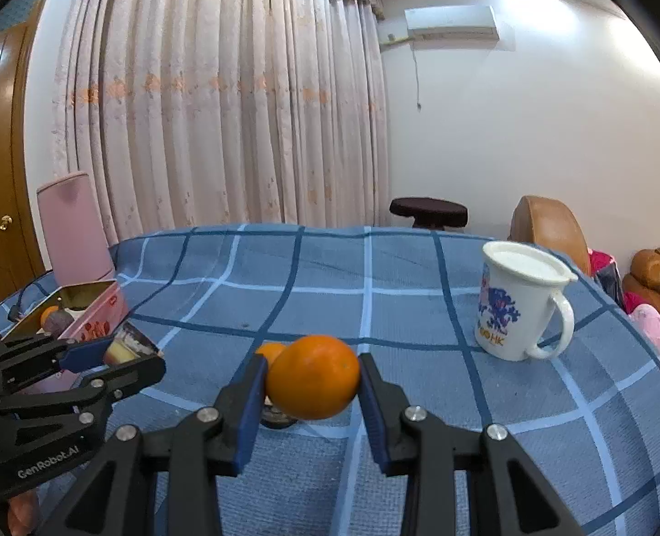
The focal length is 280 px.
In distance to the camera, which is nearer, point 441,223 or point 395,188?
point 441,223

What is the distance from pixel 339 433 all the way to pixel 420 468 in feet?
0.43

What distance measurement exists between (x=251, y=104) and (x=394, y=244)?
131.1 centimetres

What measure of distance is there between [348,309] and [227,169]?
4.059ft

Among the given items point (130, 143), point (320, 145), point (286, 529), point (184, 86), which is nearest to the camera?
point (286, 529)

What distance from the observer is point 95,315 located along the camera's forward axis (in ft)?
0.78

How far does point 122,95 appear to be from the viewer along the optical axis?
0.73 m

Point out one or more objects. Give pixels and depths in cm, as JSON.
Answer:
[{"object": "pink chair", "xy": [74, 235], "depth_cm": 34.2}]

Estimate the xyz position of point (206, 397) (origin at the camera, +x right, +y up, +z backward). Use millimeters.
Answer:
(-101, -105, -194)

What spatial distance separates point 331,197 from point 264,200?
0.63 m

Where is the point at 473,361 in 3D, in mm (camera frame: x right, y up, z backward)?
(138, -86, -230)

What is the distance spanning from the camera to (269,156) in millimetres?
1396

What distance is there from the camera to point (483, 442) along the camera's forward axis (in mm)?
62

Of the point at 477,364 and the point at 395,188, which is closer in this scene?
the point at 477,364

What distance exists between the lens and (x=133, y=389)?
4.34 inches

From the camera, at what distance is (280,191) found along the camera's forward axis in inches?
61.48

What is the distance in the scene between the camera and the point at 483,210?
7.105 ft

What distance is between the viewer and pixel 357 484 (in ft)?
0.42
